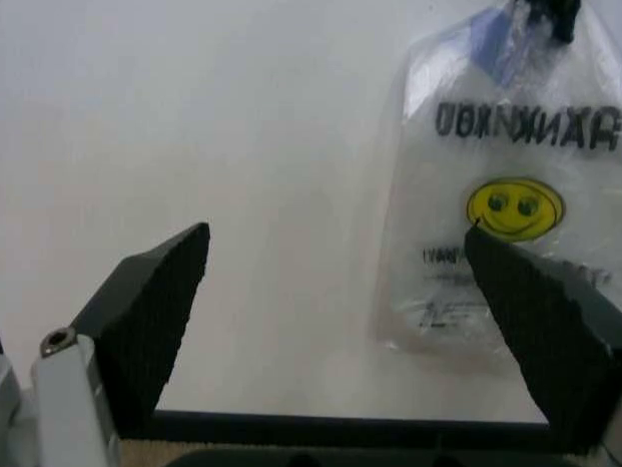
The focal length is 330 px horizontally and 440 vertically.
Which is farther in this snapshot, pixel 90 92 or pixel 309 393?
pixel 309 393

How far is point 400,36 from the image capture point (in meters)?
0.42

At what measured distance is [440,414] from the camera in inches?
23.25

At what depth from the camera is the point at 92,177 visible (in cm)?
45.8

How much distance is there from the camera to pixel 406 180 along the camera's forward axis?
0.42 metres

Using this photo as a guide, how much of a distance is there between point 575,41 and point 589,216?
16.0 cm

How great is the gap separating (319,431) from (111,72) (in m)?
0.54

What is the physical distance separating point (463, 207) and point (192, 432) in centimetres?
53.2

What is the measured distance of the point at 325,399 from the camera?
0.57 metres

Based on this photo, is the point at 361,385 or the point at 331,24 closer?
the point at 331,24

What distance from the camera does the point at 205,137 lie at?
0.45 metres

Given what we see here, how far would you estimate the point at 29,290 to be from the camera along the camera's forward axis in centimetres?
50.4

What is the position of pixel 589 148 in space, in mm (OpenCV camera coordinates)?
(337, -77, 394)

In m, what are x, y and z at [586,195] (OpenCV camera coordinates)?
(0.343, -0.035, 0.405)

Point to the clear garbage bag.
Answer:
(491,36)

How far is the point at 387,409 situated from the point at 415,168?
34.3cm

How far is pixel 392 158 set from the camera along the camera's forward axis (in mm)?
461
